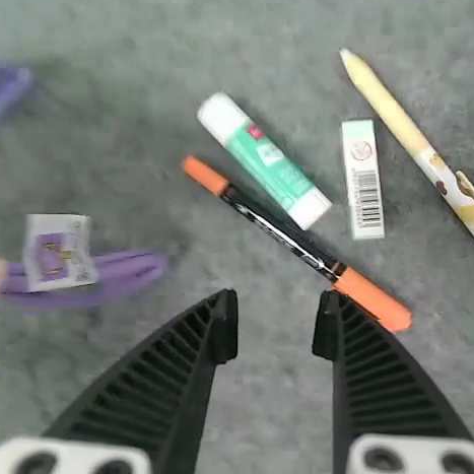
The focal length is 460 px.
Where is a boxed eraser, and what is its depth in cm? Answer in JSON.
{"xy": [361, 178], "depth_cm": 22.4}
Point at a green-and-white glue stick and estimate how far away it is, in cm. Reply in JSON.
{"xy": [264, 160], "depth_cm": 22.4}
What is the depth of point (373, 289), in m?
0.225
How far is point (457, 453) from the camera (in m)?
0.074
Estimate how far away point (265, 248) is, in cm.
23.9
